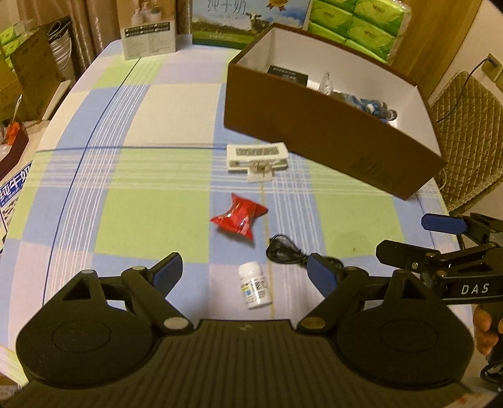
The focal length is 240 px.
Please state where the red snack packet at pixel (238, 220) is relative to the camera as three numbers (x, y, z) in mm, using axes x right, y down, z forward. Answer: (-8, 21, 257)
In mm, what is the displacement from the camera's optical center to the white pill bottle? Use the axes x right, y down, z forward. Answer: (9, 88, 227)
